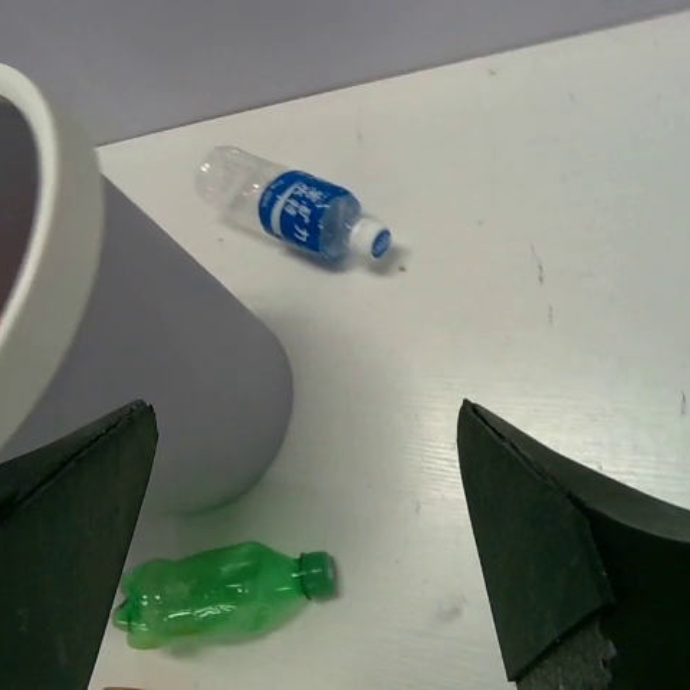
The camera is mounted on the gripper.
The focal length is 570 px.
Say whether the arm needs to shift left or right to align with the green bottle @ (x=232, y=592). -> left
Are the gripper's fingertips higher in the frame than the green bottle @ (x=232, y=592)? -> yes
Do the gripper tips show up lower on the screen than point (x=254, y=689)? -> no
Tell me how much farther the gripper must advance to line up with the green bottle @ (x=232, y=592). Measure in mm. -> 38
